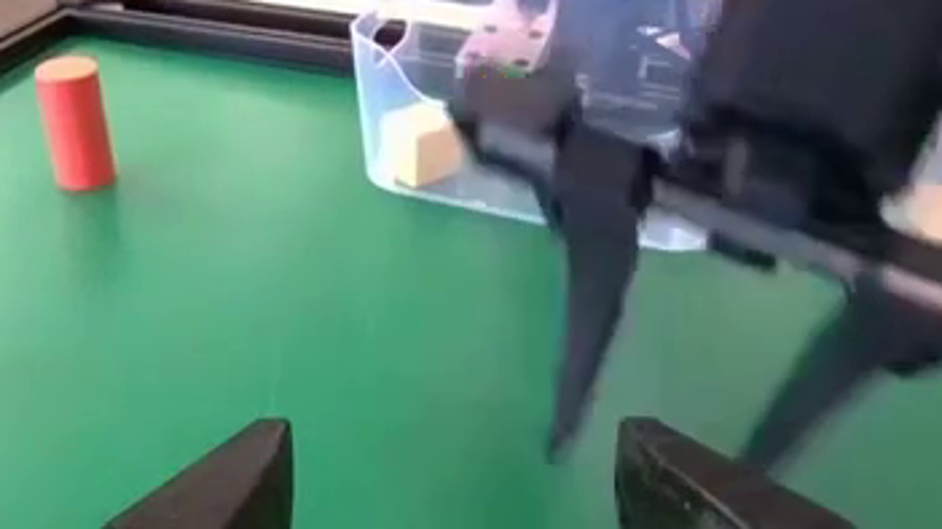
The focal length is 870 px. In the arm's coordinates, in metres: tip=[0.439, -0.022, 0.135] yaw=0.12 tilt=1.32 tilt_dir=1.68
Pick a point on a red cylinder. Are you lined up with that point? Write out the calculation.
Red cylinder: pixel (71, 92)
Going straight down, the gripper lands: below the picture
Error right in the picture ~ -0.158 m
Error up in the picture ~ 0.323 m
Picture right, in the arm's axes = (cos(yaw), sin(yaw)) = (cos(0.12), sin(0.12)) = (0.993, 0.120)
Picture up, in the arm's axes = (-sin(yaw), cos(yaw)) = (-0.120, 0.993)
Move = error right * picture right + error up * picture up = -0.158 * (0.993, 0.120) + 0.323 * (-0.120, 0.993) = (-0.196, 0.302) m
New position = tip + move = (0.439, -0.022) + (-0.196, 0.302) = (0.243, 0.280) m
Length of the move = sqrt((-0.196)**2 + 0.302**2) = 0.360 m
Lined up (within 0.02 m)? 0.360 >= 0.02, so no
